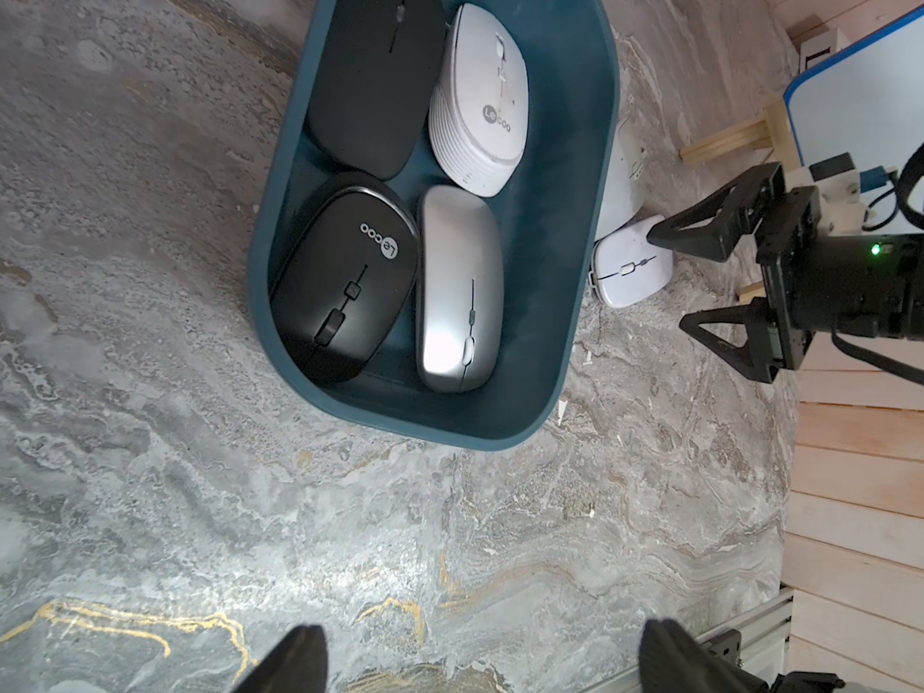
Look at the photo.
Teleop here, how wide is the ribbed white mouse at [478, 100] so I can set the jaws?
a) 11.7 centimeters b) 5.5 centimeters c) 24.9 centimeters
b
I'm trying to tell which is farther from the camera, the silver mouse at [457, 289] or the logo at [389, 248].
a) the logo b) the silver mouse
b
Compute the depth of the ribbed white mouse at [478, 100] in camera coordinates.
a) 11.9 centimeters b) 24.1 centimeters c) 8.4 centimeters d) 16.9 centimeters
b
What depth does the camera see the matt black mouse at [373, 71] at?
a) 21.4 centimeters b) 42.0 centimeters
a
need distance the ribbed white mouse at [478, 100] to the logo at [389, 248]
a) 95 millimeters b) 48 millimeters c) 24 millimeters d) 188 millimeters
a
